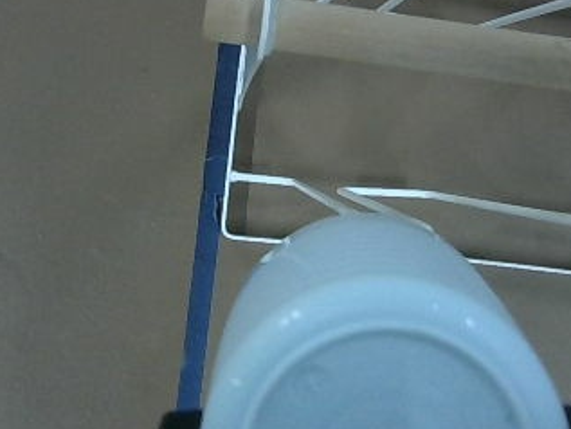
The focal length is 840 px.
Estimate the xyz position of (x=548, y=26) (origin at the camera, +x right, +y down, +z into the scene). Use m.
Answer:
(0.123, -0.088, 0.382)

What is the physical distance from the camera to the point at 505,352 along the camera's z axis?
0.136 meters

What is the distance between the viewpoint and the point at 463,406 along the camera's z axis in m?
0.137

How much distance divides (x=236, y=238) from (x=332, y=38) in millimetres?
179

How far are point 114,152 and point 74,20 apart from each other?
0.061 metres

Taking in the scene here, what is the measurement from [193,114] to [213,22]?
173 mm

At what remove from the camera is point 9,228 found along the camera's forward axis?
37.0 cm

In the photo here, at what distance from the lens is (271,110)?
375 mm

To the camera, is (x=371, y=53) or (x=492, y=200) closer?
(x=371, y=53)

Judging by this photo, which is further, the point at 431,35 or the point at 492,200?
the point at 492,200

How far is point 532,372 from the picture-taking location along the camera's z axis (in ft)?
0.451

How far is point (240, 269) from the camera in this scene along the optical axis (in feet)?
1.237

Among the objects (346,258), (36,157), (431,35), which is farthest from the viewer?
(36,157)

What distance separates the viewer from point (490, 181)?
38.4cm

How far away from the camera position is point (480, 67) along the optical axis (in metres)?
0.207

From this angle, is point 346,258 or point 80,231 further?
point 80,231

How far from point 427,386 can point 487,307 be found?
0.054 feet

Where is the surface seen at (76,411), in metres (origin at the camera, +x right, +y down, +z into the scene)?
(-0.090, 0.085, 0.374)

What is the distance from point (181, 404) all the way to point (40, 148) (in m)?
0.128

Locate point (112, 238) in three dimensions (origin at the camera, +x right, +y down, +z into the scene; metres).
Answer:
(-0.076, 0.010, 0.373)

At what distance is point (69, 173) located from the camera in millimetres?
370

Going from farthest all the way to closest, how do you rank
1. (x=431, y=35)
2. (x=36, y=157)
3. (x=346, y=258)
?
(x=36, y=157) > (x=431, y=35) > (x=346, y=258)

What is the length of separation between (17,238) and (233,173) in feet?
0.321
